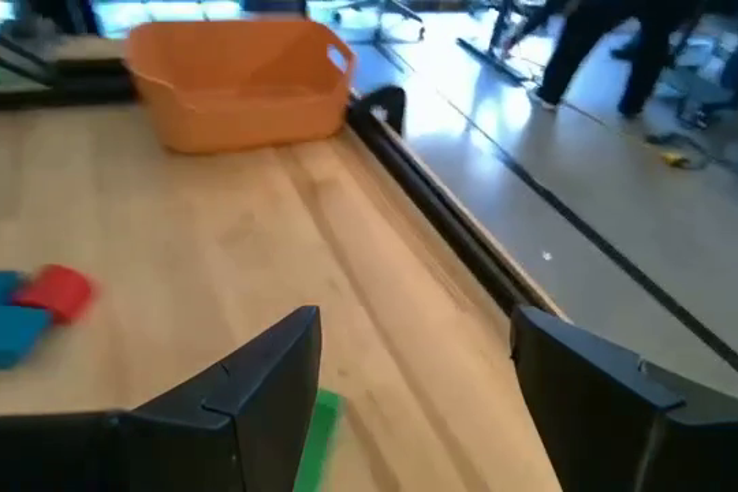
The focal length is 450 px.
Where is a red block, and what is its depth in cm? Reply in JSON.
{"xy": [59, 291], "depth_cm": 26.6}
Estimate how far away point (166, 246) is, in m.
0.331
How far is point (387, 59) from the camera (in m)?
2.908
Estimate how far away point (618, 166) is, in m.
2.315
